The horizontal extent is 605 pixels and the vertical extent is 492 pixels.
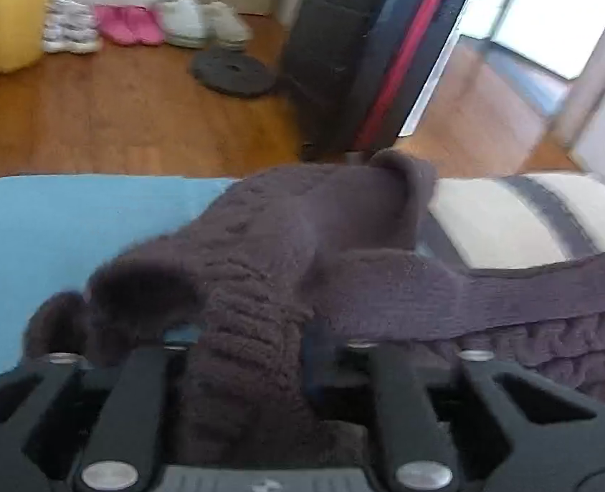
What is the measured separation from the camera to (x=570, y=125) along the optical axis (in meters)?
1.862

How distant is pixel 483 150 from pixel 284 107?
2.217 feet

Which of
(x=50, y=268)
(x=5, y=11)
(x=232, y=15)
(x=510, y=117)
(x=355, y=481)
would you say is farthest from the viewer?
(x=510, y=117)

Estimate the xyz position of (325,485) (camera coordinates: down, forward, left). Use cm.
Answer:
(3.1, 6.4, -0.3)

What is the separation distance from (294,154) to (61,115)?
55.9 cm

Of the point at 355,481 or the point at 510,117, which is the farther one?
the point at 510,117

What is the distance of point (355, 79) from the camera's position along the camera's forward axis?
1.076 metres

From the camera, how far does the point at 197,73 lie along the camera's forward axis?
53.23 inches

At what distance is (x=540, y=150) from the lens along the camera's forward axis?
1.799 meters

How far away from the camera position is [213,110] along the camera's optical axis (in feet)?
4.239

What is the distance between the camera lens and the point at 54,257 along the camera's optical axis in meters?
0.293

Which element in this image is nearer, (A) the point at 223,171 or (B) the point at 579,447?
(B) the point at 579,447

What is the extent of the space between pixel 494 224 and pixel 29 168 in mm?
887

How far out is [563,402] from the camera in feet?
0.253

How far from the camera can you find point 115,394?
0.081m

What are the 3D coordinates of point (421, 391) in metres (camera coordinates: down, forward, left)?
(0.024, 0.086, -0.020)

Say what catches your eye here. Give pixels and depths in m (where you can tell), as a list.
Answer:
- dark suitcase (370, 31): 0.993 m
- striped pillow (528, 213): 0.465 m
- yellow bin (4, 18): 1.004 m
- dark purple-brown cable-knit sweater (255, 268)

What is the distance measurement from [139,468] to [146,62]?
1445mm
